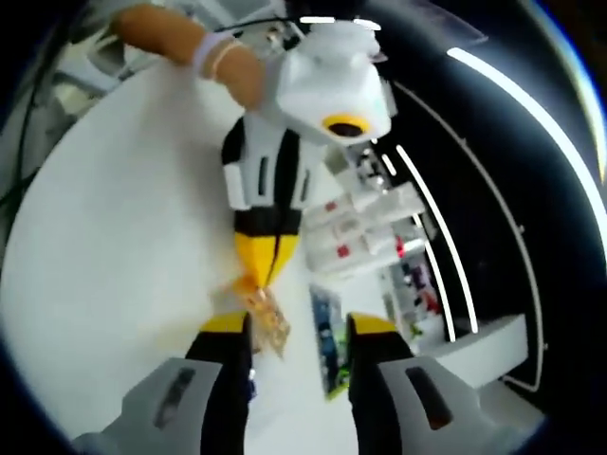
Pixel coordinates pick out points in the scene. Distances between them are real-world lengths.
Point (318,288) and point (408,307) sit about three thousand three hundred ninety-two millimetres from each other.
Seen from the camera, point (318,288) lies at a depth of two hundred sixty-nine millimetres.
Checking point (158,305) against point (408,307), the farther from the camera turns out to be point (408,307).
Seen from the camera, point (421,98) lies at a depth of two thousand eight hundred eight millimetres.
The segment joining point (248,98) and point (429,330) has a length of five thousand one hundred sixty-nine millimetres.
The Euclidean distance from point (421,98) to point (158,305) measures four thousand four hundred sixty millimetres.
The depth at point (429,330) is three thousand five hundred fifteen millimetres.
